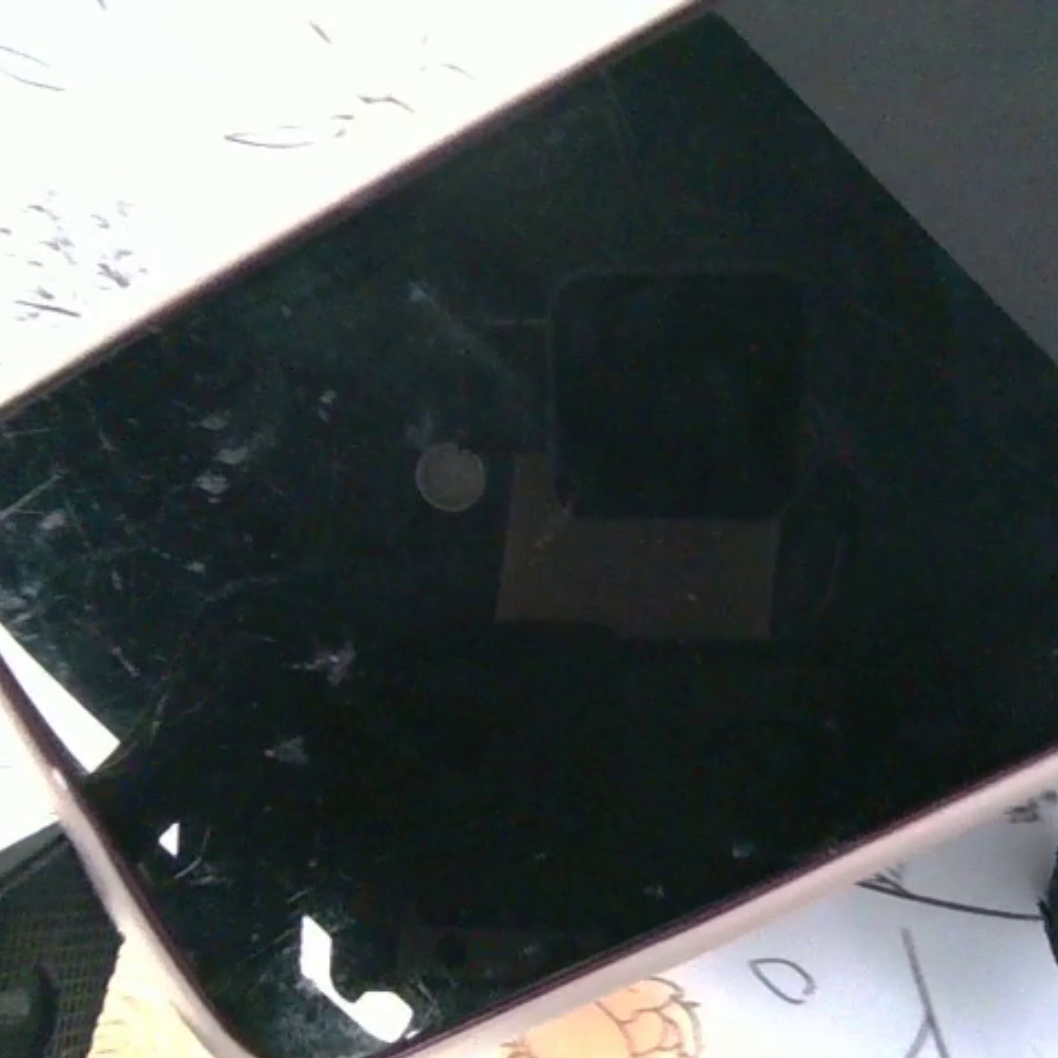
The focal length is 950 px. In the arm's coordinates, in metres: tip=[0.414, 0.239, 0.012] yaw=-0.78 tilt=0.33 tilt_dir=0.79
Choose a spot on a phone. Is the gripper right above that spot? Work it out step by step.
Phone: at (585, 558)
Where the gripper would land: (592, 877)
Gap right in the image ≈ 0.000 m
Gap up in the image ≈ 0.033 m
Image right, in the arm's axes = (cos(yaw), sin(yaw)) = (cos(-0.78), sin(-0.78)) = (0.711, -0.703)
Image up, in the arm's axes = (-sin(yaw), cos(yaw)) = (0.703, 0.711)
Move = gap right × image right + gap up × image up = 0.000 × (0.711, -0.703) + 0.033 × (0.703, 0.711) = (0.023, 0.023) m
New position = tip + move = (0.414, 0.239) + (0.023, 0.023) = (0.437, 0.262) m
Distance to move = √(0.023² + 0.023²) = 0.033 m
Lined up (within 0.02 m)? 0.033 ≥ 0.02, so no
